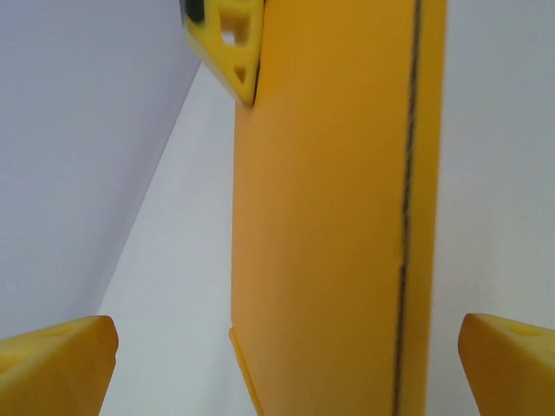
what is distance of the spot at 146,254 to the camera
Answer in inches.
18.4 inches.
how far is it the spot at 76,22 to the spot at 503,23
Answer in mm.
About 537 millimeters.
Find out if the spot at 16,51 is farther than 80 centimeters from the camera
No.
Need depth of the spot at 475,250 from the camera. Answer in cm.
Looks like 20.7 centimeters.
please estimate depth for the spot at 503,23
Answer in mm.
Estimated at 261 millimeters.
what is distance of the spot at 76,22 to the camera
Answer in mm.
The spot at 76,22 sits about 492 millimeters away.
